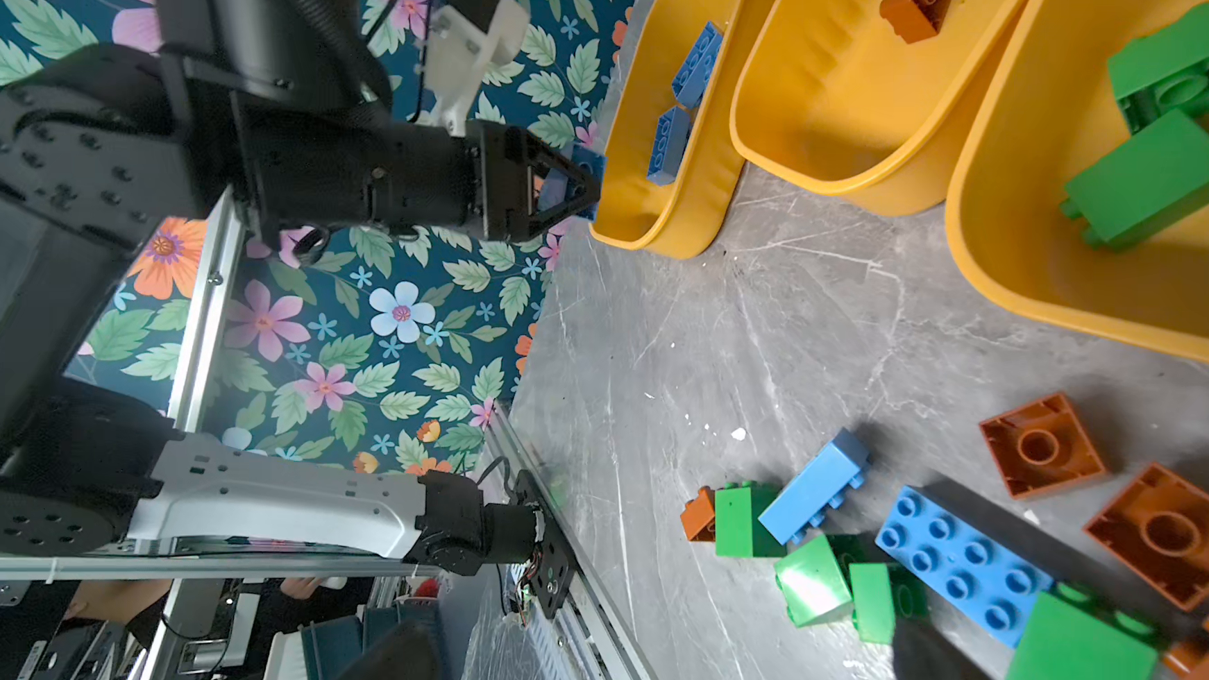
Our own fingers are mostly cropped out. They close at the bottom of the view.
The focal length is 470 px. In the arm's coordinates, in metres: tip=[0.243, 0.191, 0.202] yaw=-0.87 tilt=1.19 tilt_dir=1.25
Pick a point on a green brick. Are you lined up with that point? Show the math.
Green brick: pixel (1082, 665)
Spot straight below the gripper: (982, 624)
Offset right in the picture ≈ 0.030 m
Offset up in the picture ≈ -0.012 m
Picture right, in the arm's axes = (cos(yaw), sin(yaw)) = (cos(-0.87), sin(-0.87)) = (0.645, -0.764)
Picture up, in the arm's axes = (-sin(yaw), cos(yaw)) = (0.764, 0.645)
Move = offset right * picture right + offset up * picture up = 0.030 * (0.645, -0.764) + (-0.012) * (0.764, 0.645) = (0.010, -0.031) m
New position = tip + move = (0.243, 0.191) + (0.010, -0.031) = (0.253, 0.160) m
Length of the move = sqrt(0.010^2 + (-0.031)^2) = 0.033 m
Lined up (within 0.02 m)? 0.033 >= 0.02, so no
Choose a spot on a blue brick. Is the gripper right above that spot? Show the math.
Blue brick: pixel (981, 576)
Spot straight below the gripper: (982, 624)
Offset right in the picture ≈ 0.003 m
Offset up in the picture ≈ 0.016 m
Picture right, in the arm's axes = (cos(yaw), sin(yaw)) = (cos(-0.87), sin(-0.87)) = (0.645, -0.764)
Picture up, in the arm's axes = (-sin(yaw), cos(yaw)) = (0.764, 0.645)
Move = offset right * picture right + offset up * picture up = 0.003 * (0.645, -0.764) + 0.016 * (0.764, 0.645) = (0.014, 0.008) m
New position = tip + move = (0.243, 0.191) + (0.014, 0.008) = (0.257, 0.199) m
Length of the move = sqrt(0.014^2 + 0.008^2) = 0.016 m
Lined up (within 0.02 m)? 0.016 < 0.02, so yes
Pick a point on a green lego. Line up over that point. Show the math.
Green lego: pixel (1170, 171)
Spot straight below the gripper: (982, 624)
Offset right in the picture ≈ 0.104 m
Offset up in the picture ≈ 0.141 m
Picture right, in the arm's axes = (cos(yaw), sin(yaw)) = (cos(-0.87), sin(-0.87)) = (0.645, -0.764)
Picture up, in the arm's axes = (-sin(yaw), cos(yaw)) = (0.764, 0.645)
Move = offset right * picture right + offset up * picture up = 0.104 * (0.645, -0.764) + 0.141 * (0.764, 0.645) = (0.175, 0.011) m
New position = tip + move = (0.243, 0.191) + (0.175, 0.011) = (0.418, 0.202) m
Length of the move = sqrt(0.175^2 + 0.011^2) = 0.175 m
Lined up already (within 0.02 m)? 0.175 >= 0.02, so no
